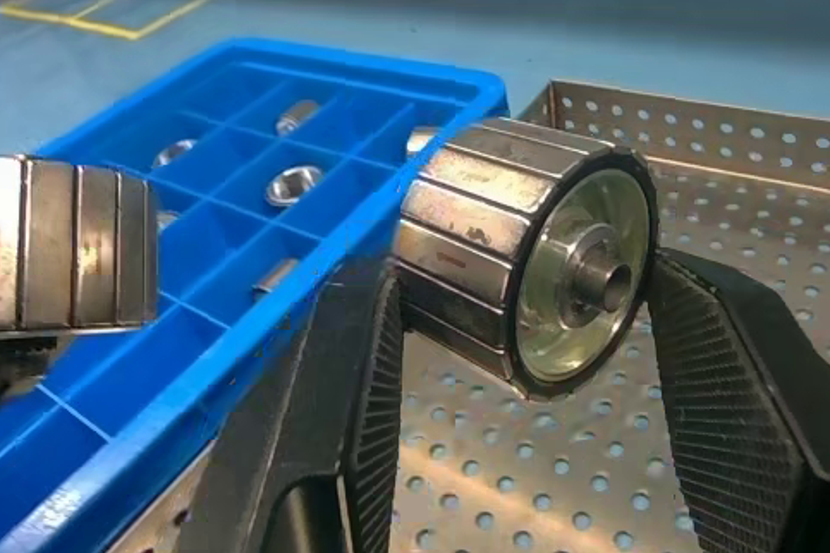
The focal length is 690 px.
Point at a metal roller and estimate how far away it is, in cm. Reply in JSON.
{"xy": [526, 236], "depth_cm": 8.4}
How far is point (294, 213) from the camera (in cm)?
32.6
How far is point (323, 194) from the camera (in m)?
0.339
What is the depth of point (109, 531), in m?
0.212
